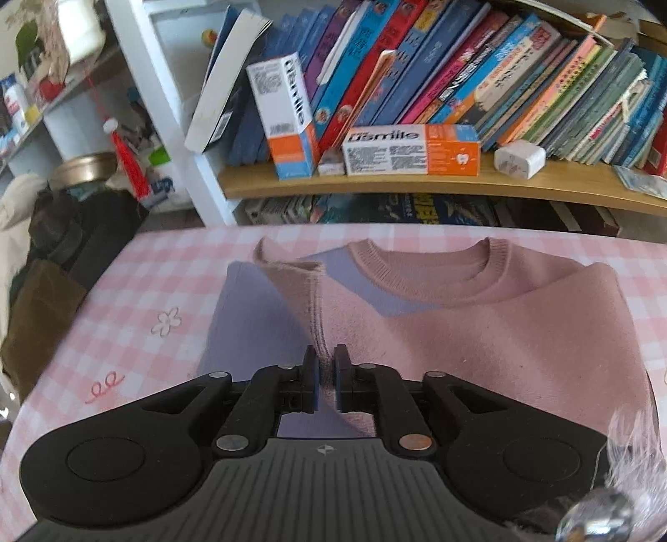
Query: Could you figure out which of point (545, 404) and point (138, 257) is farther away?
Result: Point (138, 257)
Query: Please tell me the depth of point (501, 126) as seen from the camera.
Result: 28.6 cm
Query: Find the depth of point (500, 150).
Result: 27.1 cm
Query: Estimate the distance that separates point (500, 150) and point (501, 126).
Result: 4.7 cm
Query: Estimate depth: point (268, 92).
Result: 28.1 cm
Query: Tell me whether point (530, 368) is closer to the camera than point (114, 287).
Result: Yes
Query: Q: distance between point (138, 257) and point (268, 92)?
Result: 30.2 cm
